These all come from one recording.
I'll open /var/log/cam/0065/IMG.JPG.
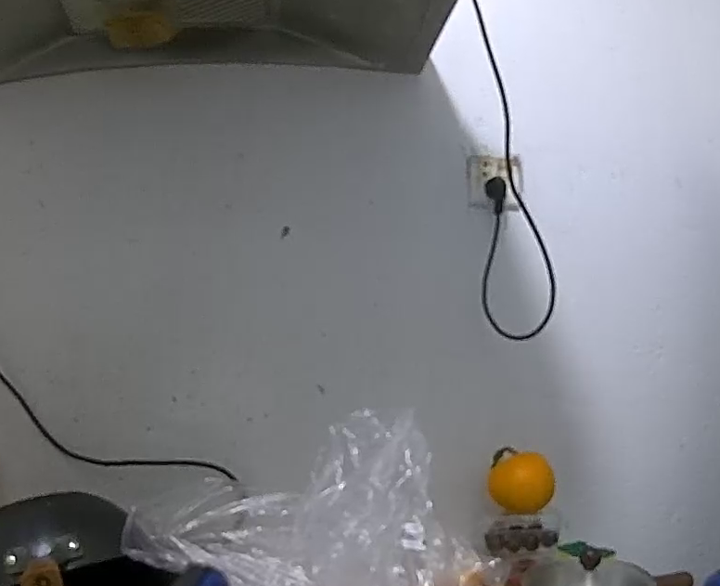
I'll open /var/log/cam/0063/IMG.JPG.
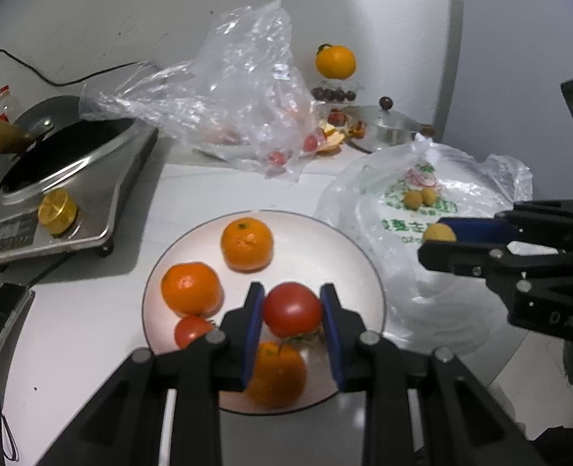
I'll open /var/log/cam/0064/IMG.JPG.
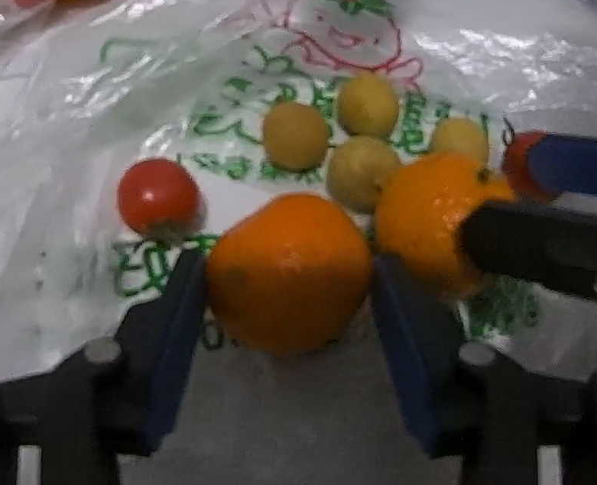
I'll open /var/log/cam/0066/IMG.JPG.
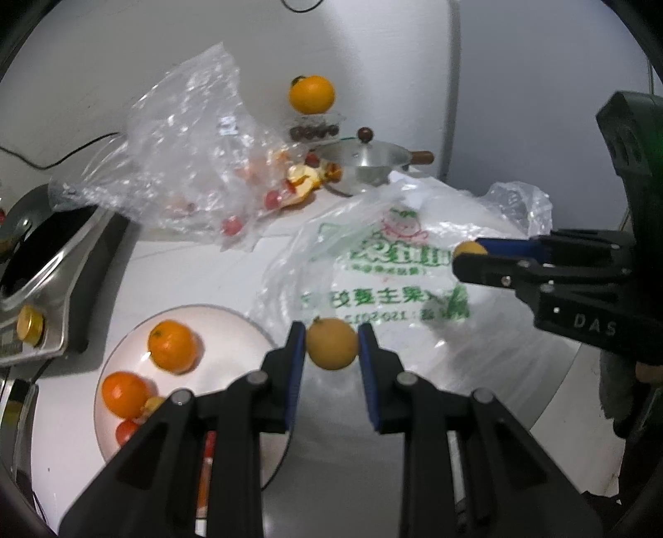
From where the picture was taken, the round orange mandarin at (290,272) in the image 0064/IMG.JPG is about 109mm away.
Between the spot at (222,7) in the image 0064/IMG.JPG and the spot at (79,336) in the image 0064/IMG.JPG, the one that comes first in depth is the spot at (79,336) in the image 0064/IMG.JPG.
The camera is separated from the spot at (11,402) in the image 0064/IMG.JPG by 72mm.
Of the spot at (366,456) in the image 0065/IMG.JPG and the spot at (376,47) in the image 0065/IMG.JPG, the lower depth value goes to the spot at (366,456) in the image 0065/IMG.JPG.
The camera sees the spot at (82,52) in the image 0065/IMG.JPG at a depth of 868mm.
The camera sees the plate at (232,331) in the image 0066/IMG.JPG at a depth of 194mm.
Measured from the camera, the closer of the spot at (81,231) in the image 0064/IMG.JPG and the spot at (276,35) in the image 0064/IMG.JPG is the spot at (81,231) in the image 0064/IMG.JPG.
